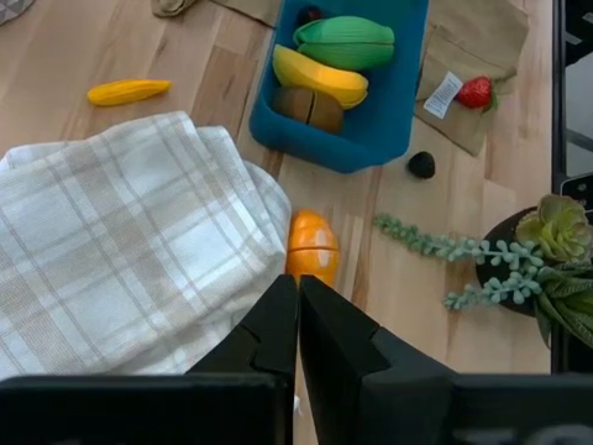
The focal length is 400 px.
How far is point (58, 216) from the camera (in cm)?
26.2
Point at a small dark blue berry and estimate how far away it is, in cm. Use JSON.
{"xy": [421, 162], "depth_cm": 38.4}
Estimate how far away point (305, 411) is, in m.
0.31
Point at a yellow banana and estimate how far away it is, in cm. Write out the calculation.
Location: (122, 92)
Edge pixels: (89, 98), (169, 82)
Size in pixels = sqrt((169 - 89)^2 + (98 - 82)^2) = 82 px
Actual size ≈ 6.3 cm
Depth = focal length * actual size / size in pixels = 400 * 6.3 / 82 = 30.7 cm
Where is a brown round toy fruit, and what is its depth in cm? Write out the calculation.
Location: (307, 105)
Edge pixels: (275, 94), (343, 119)
Size in pixels = sqrt((343 - 275)^2 + (119 - 94)^2) = 72 px
Actual size ≈ 5.9 cm
Depth = focal length * actual size / size in pixels = 400 * 5.9 / 72 = 32.8 cm
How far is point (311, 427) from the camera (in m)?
0.31
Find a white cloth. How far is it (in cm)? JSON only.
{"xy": [82, 265], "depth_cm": 26.6}
